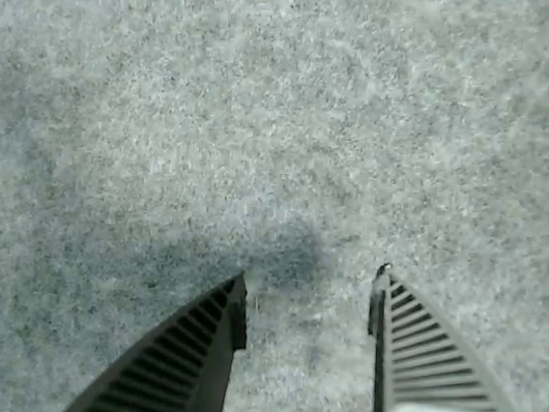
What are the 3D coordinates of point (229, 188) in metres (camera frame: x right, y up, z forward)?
(-0.015, 0.006, 0.157)

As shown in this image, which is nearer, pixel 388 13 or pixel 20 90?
pixel 388 13

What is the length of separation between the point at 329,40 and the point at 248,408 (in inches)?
4.83

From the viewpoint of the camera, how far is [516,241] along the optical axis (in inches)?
5.47

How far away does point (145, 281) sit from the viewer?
160 millimetres

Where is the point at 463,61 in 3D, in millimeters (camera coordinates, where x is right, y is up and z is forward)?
(58, 44, 146)

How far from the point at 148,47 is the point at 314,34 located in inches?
2.30

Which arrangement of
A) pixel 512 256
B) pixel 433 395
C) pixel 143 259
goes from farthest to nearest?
pixel 143 259 > pixel 512 256 > pixel 433 395

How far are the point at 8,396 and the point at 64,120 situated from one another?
0.336 ft

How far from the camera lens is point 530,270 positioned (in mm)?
138

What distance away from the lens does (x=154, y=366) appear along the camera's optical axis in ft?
0.310

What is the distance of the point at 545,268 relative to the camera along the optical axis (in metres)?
0.137

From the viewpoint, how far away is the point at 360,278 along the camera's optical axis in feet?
0.482

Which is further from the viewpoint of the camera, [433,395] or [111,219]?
[111,219]

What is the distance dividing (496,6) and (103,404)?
151 millimetres

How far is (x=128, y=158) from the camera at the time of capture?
165 millimetres

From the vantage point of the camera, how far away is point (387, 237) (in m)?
0.146

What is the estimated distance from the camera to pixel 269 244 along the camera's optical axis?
153 mm

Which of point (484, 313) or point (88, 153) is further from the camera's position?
point (88, 153)

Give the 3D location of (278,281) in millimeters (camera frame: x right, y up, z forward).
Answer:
(1, -24, 152)

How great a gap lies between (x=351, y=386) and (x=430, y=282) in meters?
0.041

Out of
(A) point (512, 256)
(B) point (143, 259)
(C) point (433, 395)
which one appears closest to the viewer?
(C) point (433, 395)

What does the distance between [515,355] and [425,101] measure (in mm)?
80
